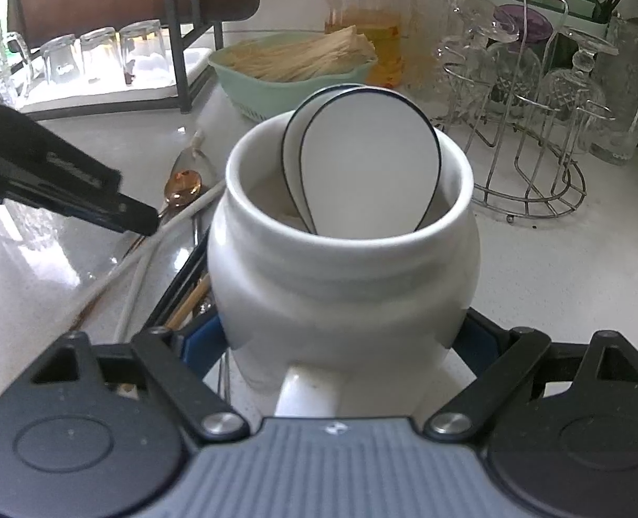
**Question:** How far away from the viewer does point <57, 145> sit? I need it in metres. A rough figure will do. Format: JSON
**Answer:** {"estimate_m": 0.12}

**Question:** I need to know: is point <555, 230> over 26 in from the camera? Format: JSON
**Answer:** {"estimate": false}

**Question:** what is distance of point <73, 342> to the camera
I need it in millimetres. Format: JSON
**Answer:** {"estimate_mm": 78}

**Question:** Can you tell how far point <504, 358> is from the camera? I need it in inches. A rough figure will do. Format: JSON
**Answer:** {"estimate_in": 3}

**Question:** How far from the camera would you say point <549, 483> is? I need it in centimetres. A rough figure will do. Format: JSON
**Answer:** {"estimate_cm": 4}

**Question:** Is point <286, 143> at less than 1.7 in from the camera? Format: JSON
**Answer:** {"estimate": false}

